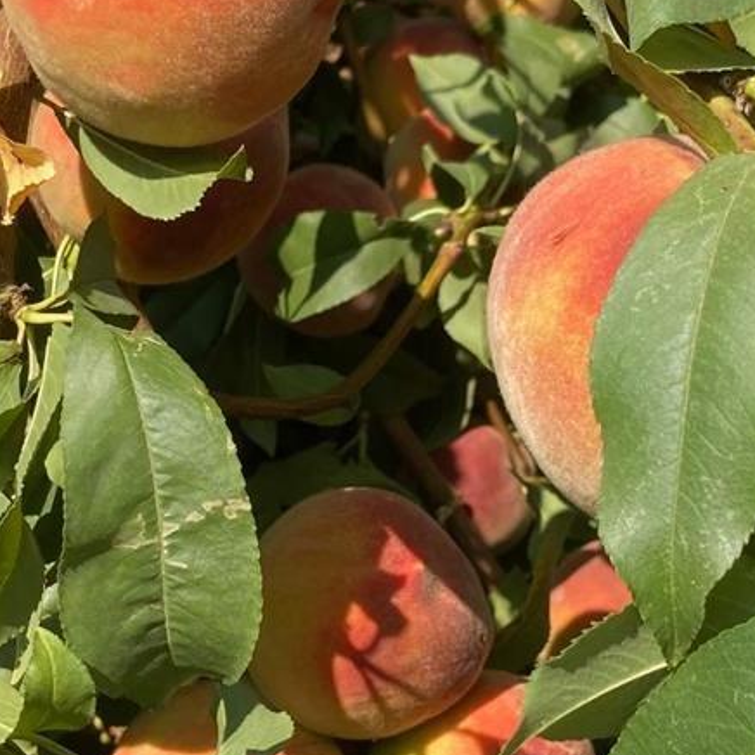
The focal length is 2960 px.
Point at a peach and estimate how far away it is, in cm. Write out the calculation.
Position in the image: (572, 295)
Opposite edges: (532, 454), (610, 142)
Span in the image = √((610 - 532)² + (454 - 142)²) = 322 px
Actual span ≈ 6.9 cm
Depth = focal length × actual span / span in the image = 2960 × 6.9 / 322 = 63.4 cm
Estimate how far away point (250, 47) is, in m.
0.60
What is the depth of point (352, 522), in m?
0.78
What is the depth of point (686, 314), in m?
0.52
